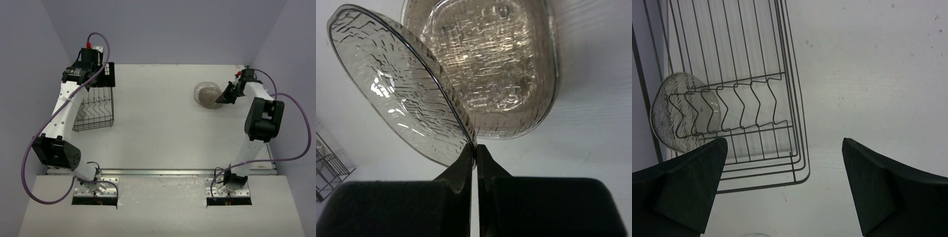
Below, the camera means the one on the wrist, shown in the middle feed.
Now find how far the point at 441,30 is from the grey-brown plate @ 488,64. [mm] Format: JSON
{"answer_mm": 57}
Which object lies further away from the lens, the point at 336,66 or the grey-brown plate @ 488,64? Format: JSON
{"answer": "point at 336,66"}
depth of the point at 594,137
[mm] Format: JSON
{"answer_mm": 167}
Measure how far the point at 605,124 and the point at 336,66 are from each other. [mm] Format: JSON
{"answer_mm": 414}
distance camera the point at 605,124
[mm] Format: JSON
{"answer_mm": 157}
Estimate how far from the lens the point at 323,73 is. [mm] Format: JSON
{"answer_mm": 386}
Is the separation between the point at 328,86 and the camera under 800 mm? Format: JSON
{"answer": true}
